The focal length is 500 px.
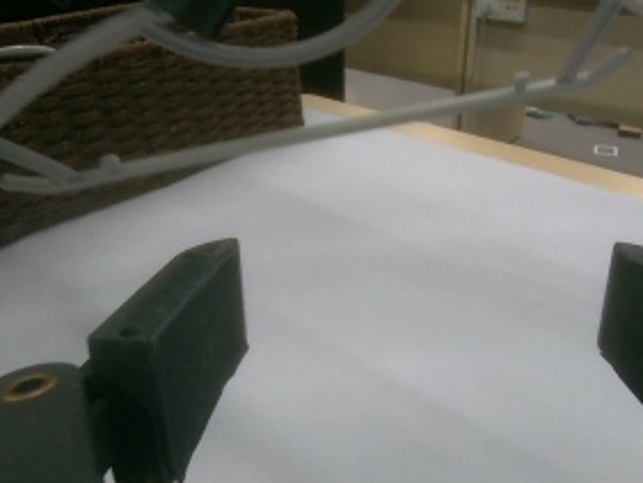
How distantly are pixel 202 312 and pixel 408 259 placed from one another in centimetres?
27.3

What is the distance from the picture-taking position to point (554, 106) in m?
1.56

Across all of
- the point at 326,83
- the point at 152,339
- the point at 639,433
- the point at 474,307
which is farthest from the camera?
the point at 326,83

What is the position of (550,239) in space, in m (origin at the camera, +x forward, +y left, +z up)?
(0.353, -0.170, 0.002)

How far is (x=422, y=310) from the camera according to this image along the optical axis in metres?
0.30

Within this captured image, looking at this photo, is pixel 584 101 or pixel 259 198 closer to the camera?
pixel 259 198

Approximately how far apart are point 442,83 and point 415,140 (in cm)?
128.8

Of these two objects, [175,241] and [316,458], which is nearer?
[316,458]

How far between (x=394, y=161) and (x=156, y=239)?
0.23 metres

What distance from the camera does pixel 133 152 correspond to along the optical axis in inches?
17.12

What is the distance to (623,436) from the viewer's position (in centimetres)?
21.4

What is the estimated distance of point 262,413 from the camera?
0.25 meters

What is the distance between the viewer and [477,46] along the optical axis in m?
1.57

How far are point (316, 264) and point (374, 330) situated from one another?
0.08m

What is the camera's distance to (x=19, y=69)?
364mm

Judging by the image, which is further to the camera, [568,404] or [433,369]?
[433,369]

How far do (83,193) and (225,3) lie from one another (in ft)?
0.91

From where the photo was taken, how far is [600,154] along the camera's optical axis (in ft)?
6.59

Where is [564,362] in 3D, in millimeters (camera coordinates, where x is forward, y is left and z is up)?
(254, -130, -65)

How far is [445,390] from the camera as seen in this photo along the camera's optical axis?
246mm

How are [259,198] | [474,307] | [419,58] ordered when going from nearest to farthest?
[474,307], [259,198], [419,58]

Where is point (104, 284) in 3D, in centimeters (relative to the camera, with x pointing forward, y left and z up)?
(34.4, 14.1, -2.8)

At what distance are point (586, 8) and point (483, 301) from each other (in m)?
1.38
